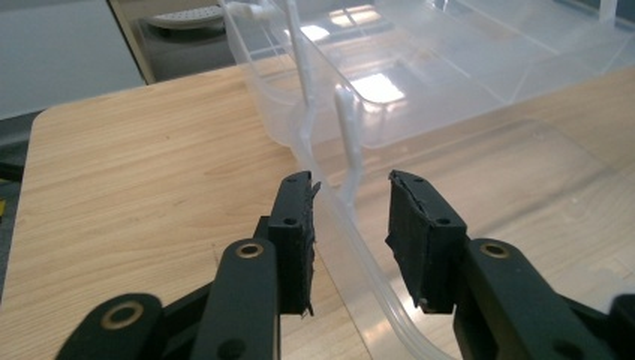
Question: In this picture, how far from the camera is pixel column 184, row 209 (centimetres)?
Answer: 28.7 centimetres

Question: Where along the depth axis is pixel column 166, row 113, counting from the camera (centimetres)?
Answer: 37.6 centimetres

Question: How far back from the lens is pixel column 186, row 266 (centimetres)?
Answer: 25.2 centimetres

Question: Give me the range from the camera to pixel column 111, row 234. Measure in centimetres.
Answer: 26.9 centimetres

